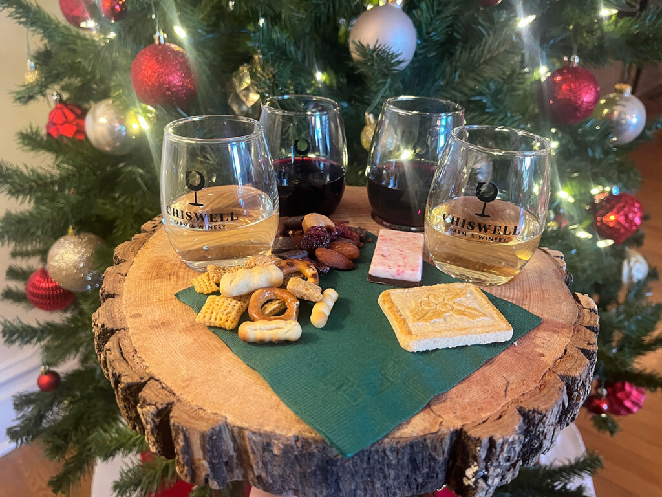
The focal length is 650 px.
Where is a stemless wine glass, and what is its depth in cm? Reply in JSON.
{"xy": [489, 202], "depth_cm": 37.3}
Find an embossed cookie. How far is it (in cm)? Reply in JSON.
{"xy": [443, 316], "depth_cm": 34.1}
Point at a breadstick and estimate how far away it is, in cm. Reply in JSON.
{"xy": [269, 331], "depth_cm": 32.9}
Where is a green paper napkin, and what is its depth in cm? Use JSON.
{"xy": [359, 360], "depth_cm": 32.1}
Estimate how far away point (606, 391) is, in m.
0.603
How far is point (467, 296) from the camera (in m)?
0.358
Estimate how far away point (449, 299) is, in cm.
35.5
